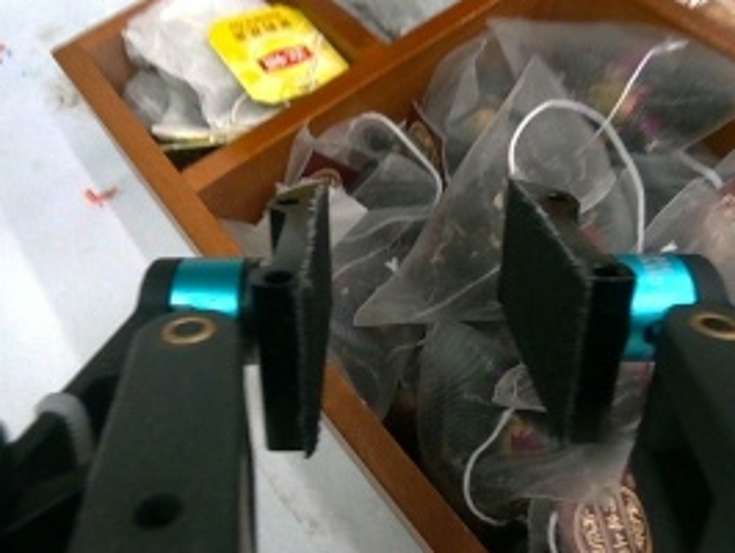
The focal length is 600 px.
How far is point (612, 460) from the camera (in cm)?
10.3
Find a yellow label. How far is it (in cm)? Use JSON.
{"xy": [283, 62], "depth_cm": 15.1}
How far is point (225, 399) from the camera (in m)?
0.06
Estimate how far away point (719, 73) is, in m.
0.14
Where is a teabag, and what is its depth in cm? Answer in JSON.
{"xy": [653, 78], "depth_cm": 14.0}
